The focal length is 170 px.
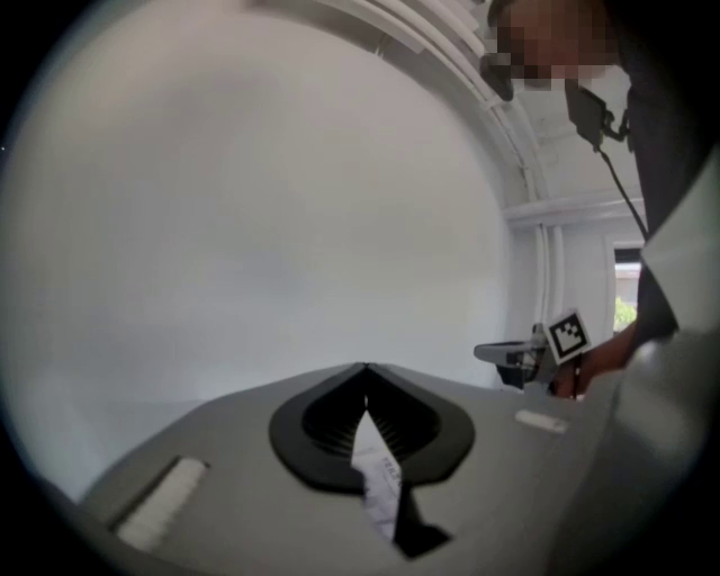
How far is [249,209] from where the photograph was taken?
14.89 inches

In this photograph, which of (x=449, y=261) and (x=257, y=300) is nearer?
(x=257, y=300)

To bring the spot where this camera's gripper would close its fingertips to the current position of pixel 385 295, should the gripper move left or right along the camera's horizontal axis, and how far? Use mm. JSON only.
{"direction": "right", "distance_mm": 84}

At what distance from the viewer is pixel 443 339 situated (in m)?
0.785

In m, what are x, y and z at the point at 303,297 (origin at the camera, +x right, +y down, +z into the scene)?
(-0.163, 0.035, 0.471)

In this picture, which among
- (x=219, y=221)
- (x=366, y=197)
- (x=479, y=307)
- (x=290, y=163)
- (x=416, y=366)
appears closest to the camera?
(x=219, y=221)

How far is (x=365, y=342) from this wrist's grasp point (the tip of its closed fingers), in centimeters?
49.6

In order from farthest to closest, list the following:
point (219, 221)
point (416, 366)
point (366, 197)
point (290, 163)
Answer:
point (416, 366), point (366, 197), point (290, 163), point (219, 221)

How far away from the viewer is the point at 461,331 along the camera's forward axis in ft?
2.786

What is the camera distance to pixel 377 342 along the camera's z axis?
608 millimetres

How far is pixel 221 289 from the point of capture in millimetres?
358

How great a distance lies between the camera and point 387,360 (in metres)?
0.632

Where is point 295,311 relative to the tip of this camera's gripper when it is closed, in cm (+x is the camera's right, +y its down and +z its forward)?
(-19.2, 2.0, 35.2)

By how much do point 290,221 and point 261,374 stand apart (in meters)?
0.444

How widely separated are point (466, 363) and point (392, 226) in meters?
0.930

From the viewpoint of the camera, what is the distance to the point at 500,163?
108.9 cm

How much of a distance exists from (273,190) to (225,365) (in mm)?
497

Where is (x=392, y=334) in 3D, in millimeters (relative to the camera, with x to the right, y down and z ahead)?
(124, 192, 639)

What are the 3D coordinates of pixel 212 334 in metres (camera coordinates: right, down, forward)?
(-0.382, 0.127, 0.347)

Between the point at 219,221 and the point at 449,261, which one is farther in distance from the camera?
the point at 449,261

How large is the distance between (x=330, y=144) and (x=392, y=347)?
77.5 cm

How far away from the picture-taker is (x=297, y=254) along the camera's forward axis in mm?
455

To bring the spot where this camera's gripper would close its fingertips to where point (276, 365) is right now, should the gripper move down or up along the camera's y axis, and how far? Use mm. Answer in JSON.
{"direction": "down", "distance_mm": 178}

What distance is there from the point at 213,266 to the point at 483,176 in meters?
1.578

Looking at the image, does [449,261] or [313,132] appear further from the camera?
[449,261]

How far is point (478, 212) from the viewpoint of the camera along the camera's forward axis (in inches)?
35.62

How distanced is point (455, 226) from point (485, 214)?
0.422 meters
